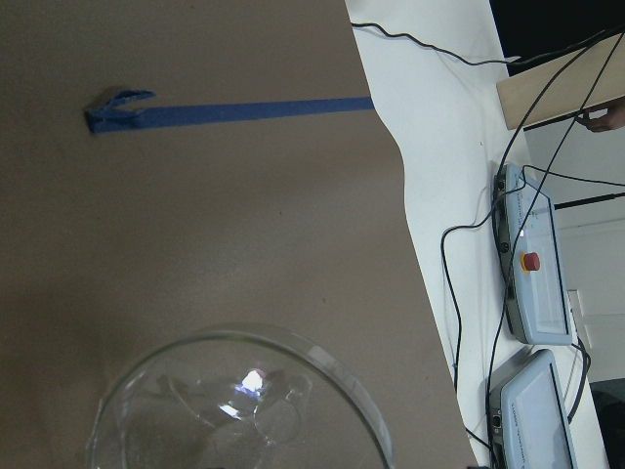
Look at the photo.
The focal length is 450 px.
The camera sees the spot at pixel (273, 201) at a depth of 10in.
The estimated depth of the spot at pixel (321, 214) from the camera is 11in.
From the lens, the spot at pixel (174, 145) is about 9in away.
